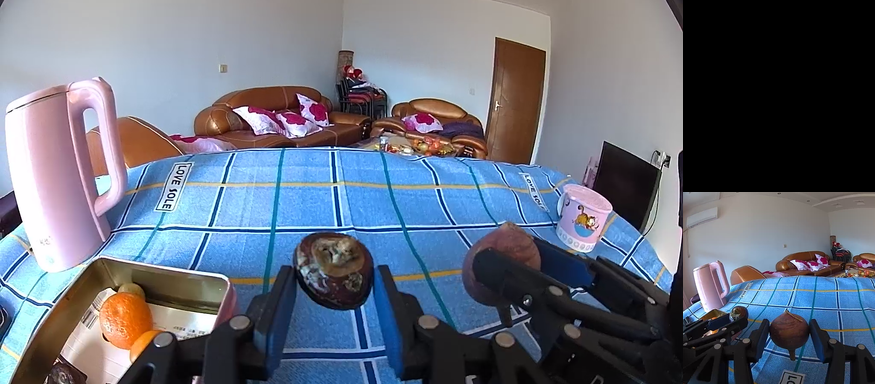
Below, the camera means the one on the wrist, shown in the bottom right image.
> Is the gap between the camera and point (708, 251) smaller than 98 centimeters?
no
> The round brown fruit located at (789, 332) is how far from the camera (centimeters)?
About 9.1 centimeters from the camera.
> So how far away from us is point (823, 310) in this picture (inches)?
I'd estimate 10.2 inches.
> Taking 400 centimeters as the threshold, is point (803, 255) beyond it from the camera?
no
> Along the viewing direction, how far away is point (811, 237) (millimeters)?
Around 3118 millimeters.
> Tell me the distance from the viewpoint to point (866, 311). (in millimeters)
The depth is 198 millimeters.
